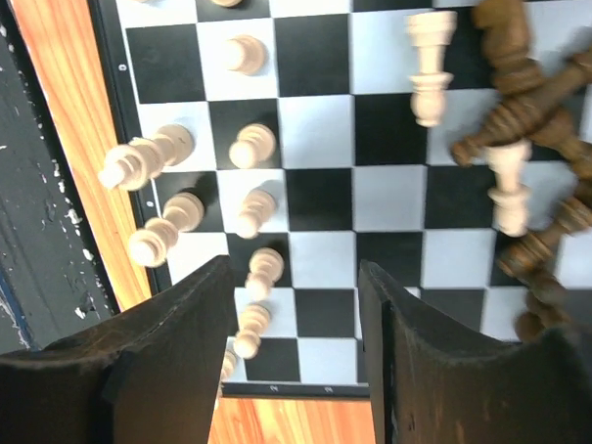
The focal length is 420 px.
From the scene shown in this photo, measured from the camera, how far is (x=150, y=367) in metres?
0.075

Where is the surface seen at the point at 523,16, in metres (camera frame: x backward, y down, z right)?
(-0.143, -0.073, 0.081)

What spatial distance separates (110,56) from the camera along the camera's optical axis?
18.3 centimetres

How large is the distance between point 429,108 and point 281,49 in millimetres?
65

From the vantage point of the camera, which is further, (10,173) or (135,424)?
(10,173)

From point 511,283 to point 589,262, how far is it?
3.6cm

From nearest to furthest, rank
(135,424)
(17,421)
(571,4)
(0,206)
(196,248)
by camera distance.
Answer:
(17,421) → (135,424) → (571,4) → (196,248) → (0,206)

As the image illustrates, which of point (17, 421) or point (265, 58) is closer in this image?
point (17, 421)

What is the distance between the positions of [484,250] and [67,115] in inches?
8.50

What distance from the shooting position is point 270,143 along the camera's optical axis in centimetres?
18.1

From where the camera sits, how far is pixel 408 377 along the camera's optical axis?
69 mm

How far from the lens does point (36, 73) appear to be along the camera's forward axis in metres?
0.209

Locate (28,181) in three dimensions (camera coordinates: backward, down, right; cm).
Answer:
(-23.1, -2.2, -14.5)

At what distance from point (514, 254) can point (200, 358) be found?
0.469 ft

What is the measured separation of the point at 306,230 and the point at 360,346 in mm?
74

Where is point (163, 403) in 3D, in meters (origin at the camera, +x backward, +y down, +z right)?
(-0.081, 0.035, -0.025)

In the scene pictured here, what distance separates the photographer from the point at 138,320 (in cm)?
8.9

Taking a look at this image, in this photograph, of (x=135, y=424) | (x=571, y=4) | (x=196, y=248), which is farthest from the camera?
(x=196, y=248)

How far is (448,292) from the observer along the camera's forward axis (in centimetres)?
20.7

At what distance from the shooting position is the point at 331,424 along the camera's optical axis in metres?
0.274

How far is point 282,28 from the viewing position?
16.9cm

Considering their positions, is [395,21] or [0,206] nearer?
[395,21]

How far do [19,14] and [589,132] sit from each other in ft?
0.852
